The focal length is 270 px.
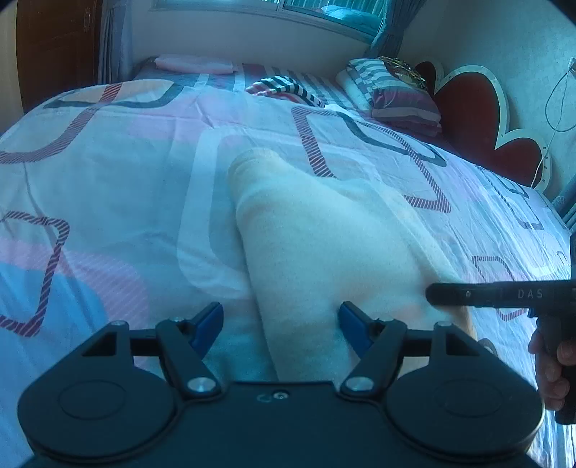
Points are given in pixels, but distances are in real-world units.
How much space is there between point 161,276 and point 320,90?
5.148 ft

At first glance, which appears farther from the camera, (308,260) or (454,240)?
(454,240)

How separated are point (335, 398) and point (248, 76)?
5.252 ft

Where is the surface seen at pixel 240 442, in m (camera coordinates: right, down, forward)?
(-0.008, 0.040, 0.043)

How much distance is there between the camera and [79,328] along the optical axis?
0.129m

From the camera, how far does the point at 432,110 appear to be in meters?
1.237

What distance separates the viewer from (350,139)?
411 mm

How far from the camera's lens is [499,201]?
18.84 inches

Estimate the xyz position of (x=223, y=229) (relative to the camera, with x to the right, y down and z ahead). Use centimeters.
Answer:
(-4.8, -1.2, 21.7)

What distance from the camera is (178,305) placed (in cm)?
16.4

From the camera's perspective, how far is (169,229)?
201 mm

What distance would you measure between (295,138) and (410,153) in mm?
249

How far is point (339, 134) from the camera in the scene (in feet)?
1.353

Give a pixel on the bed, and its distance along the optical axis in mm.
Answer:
(108, 187), 208 mm

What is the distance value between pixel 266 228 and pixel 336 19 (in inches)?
82.96

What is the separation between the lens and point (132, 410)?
1.80 inches

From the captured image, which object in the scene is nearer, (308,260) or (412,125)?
(308,260)

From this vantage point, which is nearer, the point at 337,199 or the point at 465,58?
the point at 337,199
